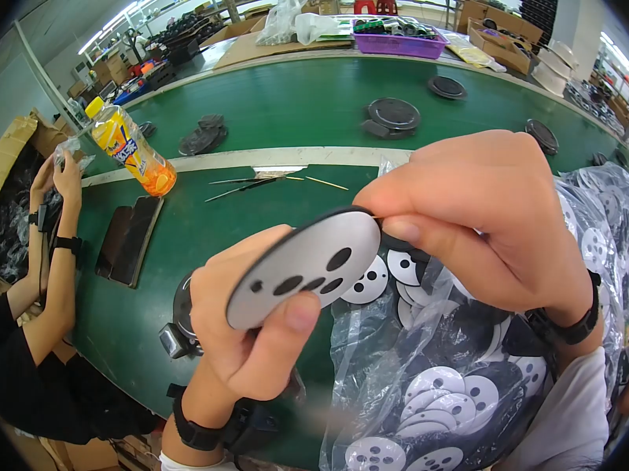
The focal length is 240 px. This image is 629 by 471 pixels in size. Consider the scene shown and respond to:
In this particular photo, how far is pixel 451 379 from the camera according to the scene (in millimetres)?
178

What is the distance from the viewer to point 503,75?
431mm

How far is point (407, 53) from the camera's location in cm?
48.0

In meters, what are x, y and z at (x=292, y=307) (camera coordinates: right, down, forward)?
(-0.008, 0.025, 0.083)

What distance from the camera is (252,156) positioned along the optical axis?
1.219 feet

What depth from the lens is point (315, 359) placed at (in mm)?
230

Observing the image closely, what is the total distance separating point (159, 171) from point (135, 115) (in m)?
0.83

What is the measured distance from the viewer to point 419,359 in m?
0.20

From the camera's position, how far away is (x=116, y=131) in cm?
22.9

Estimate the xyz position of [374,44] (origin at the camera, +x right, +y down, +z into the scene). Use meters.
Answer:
(0.159, -0.502, 0.478)

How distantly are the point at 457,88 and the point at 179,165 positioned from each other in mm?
597

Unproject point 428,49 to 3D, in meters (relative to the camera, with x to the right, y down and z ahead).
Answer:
(0.308, -0.501, 0.455)

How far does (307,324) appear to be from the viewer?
0.09 metres

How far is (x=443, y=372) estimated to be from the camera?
18.4 cm
